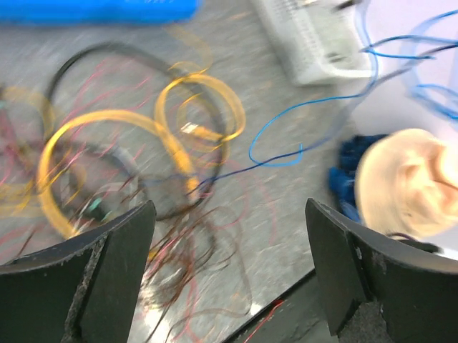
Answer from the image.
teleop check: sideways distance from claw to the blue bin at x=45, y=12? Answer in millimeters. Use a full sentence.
Lining my fingers up with the blue bin at x=45, y=12 takes a sideways move of 231 mm left.

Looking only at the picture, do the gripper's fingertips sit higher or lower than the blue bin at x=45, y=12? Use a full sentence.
In the picture, the gripper's fingertips appear lower than the blue bin at x=45, y=12.

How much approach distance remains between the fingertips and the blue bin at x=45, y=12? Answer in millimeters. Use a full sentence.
The approach depth from the fingertips to the blue bin at x=45, y=12 is about 292 mm.

